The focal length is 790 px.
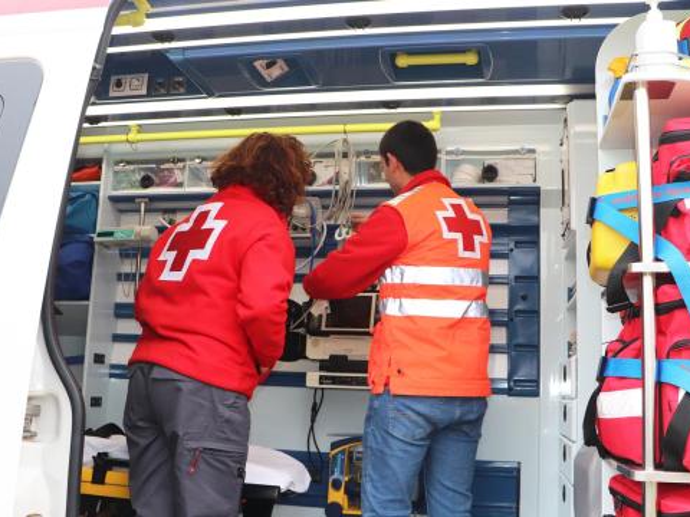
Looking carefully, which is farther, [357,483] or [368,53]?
[357,483]

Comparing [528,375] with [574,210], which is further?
[528,375]

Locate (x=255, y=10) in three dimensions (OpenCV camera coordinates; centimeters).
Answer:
(-34, -94, 298)

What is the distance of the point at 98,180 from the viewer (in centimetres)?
553

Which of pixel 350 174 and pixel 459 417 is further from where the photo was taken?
pixel 350 174

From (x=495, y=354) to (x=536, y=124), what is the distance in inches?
55.3

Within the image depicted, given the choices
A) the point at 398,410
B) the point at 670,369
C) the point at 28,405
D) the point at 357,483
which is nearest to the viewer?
the point at 28,405

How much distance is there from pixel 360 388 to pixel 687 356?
2.68 metres

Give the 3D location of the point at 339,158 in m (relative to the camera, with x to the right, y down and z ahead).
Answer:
(-0.03, -0.62, 4.87)

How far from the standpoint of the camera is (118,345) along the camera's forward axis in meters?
5.38

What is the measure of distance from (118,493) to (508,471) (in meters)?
2.19

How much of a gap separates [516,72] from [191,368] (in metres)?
2.04

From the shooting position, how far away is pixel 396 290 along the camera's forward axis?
3451 mm

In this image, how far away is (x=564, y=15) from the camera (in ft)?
9.82

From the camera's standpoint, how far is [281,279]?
297 cm

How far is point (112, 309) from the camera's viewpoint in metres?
5.40

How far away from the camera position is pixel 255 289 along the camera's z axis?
9.58 feet

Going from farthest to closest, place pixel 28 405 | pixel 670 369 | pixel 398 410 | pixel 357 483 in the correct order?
1. pixel 357 483
2. pixel 398 410
3. pixel 670 369
4. pixel 28 405

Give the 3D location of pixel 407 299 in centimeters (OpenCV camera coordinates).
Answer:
(27, 18, 342)

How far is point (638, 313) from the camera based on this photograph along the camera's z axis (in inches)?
91.5

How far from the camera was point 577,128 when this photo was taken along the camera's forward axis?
397cm

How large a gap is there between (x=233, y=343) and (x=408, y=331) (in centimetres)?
80

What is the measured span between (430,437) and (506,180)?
1861 mm
